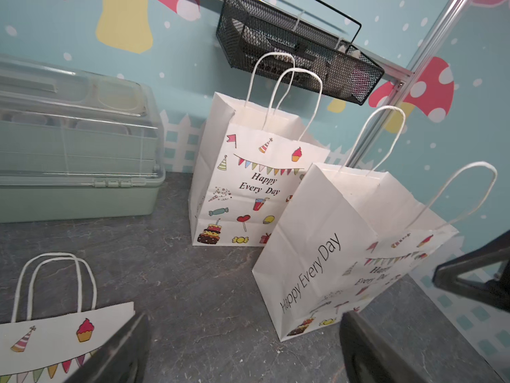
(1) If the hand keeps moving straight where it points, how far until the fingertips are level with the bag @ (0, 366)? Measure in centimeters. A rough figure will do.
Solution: 10 centimeters
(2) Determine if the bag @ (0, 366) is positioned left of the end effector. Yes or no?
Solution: Yes
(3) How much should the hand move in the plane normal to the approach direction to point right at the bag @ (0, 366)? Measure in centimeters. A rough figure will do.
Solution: Left by 29 centimeters; down by 20 centimeters
